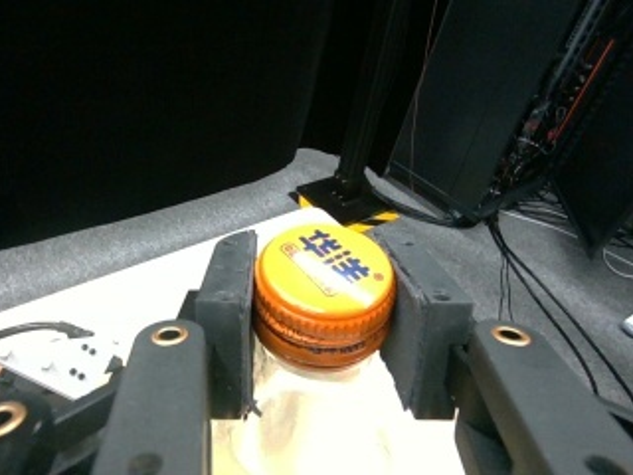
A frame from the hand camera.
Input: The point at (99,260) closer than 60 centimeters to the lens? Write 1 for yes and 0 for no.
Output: 0
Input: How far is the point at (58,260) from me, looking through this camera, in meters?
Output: 1.169
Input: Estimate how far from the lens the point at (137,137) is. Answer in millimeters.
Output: 1189
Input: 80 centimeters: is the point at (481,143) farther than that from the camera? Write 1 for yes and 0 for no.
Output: 1
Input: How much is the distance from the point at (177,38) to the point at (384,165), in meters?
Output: 1.115
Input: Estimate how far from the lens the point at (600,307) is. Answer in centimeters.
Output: 161.3
